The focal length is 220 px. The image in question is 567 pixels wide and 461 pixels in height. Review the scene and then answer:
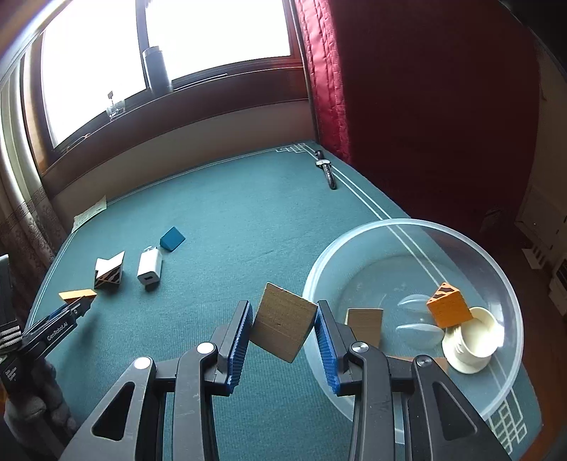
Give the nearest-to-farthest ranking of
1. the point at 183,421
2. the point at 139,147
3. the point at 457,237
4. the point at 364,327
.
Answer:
the point at 183,421
the point at 364,327
the point at 457,237
the point at 139,147

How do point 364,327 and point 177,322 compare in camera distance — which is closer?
point 364,327

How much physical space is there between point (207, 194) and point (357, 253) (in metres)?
0.310

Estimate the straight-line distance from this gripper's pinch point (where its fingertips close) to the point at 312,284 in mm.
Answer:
55

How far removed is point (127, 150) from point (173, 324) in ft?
1.950

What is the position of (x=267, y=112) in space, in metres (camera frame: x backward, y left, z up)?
(-0.536, 0.051, 0.393)

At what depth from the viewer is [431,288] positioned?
7.54 inches

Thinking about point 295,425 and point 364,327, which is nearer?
point 295,425

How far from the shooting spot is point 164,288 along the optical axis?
23.7cm

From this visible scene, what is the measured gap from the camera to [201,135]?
0.531 meters

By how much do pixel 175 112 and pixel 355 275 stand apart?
615 millimetres

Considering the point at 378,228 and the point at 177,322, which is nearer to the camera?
the point at 177,322

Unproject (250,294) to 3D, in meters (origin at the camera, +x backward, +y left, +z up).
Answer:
(-0.221, 0.036, -0.046)

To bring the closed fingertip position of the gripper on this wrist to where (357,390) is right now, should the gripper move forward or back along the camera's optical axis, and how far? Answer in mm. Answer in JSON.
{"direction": "back", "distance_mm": 66}

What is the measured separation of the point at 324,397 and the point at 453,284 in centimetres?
18.1

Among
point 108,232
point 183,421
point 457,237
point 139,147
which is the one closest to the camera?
point 183,421

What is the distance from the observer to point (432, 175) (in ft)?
1.558

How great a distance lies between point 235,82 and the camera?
462mm

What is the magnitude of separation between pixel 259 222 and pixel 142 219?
264mm

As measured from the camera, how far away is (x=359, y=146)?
0.403 metres

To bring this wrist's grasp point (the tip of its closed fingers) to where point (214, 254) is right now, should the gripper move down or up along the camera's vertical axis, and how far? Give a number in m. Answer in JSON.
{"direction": "up", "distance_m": 0.031}

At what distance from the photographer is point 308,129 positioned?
1.936 ft

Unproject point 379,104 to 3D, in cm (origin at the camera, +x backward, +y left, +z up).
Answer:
(-34.4, -19.1, 29.6)

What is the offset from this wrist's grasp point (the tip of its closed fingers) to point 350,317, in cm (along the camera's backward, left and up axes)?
(-3.2, -5.1, -1.7)

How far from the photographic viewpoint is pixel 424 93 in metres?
0.326

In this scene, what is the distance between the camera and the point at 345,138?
0.405m

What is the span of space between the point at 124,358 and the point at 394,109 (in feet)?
2.008
